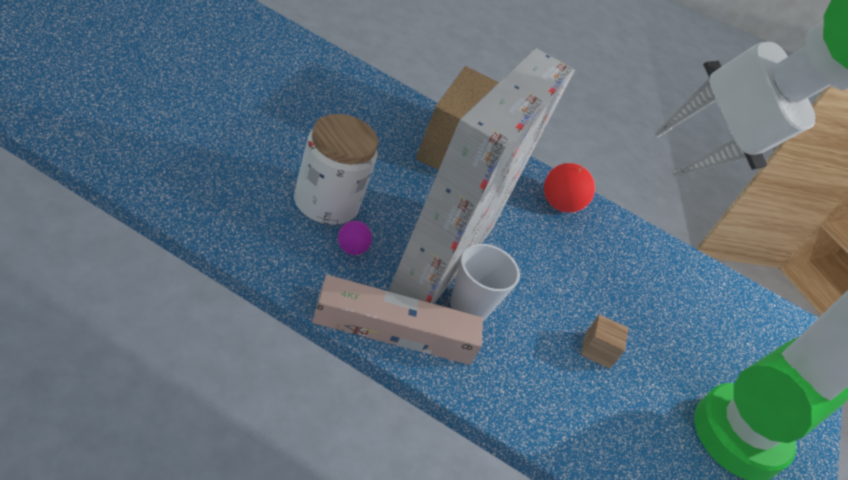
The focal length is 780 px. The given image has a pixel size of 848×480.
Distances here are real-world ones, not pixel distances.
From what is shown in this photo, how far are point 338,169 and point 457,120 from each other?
0.750 feet

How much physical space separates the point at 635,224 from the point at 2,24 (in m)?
0.96

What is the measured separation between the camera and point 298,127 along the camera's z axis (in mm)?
1122

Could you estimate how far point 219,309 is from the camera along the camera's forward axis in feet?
5.85

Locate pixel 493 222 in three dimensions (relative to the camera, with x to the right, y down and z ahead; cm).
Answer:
(9.4, -2.4, 105.3)

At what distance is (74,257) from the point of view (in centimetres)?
176.1

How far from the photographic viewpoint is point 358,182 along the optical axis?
0.96m

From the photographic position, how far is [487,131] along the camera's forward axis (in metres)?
0.77

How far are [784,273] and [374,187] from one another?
1.92 meters

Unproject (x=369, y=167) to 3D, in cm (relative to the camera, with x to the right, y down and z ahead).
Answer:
(-6.7, -8.9, 95.4)

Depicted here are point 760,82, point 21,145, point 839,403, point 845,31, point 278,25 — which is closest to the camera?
point 845,31

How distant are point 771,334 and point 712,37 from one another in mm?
2887

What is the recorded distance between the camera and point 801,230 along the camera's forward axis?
7.913ft

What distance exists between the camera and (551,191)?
1.14m

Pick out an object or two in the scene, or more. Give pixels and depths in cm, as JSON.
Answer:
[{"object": "box", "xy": [479, 174], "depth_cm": 79.0}, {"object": "cup", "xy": [487, 273], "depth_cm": 97.6}]

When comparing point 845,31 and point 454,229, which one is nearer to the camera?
point 845,31

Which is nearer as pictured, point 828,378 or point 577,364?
point 828,378

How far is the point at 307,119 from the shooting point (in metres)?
1.14
